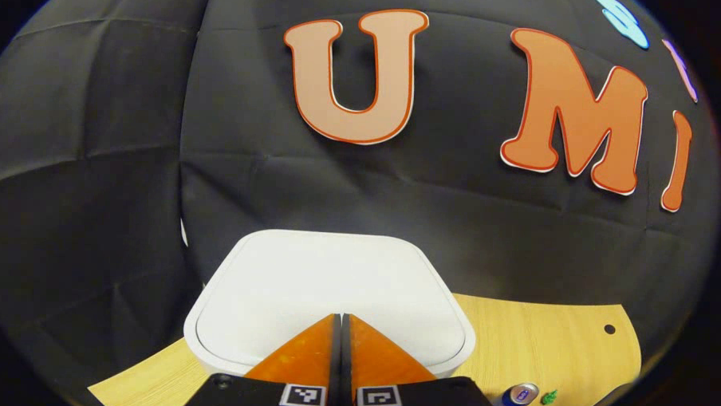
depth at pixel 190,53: 49.9 centimetres
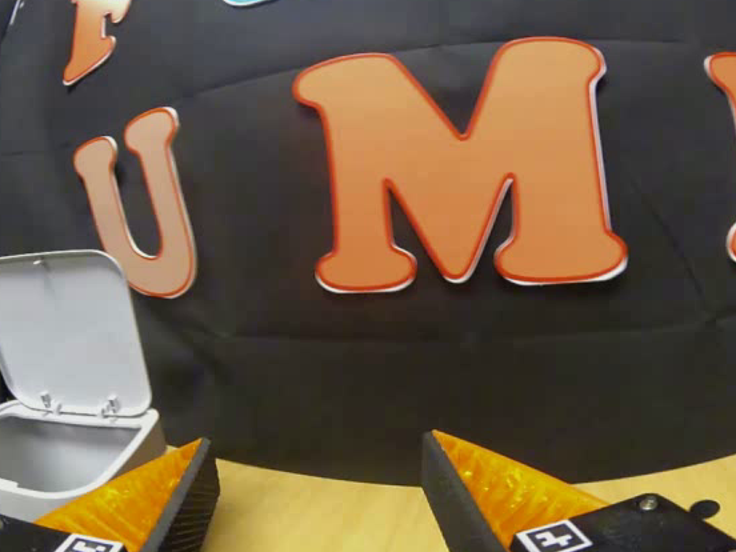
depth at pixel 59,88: 60.8 centimetres
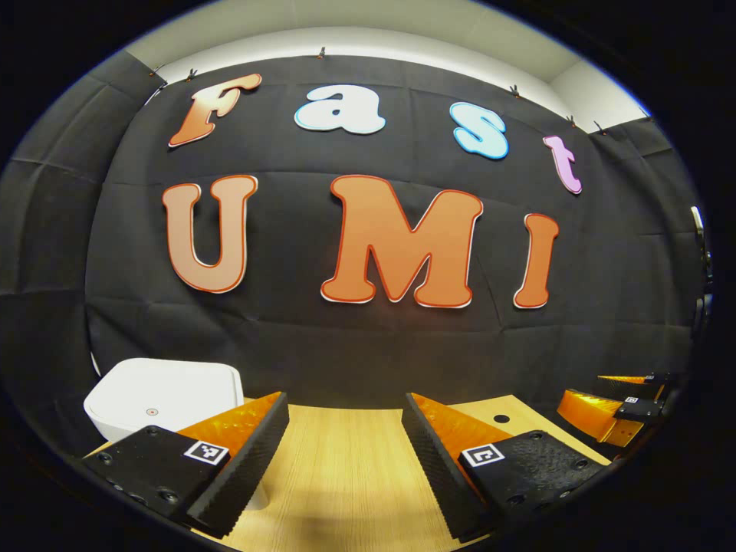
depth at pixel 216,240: 52.9 centimetres
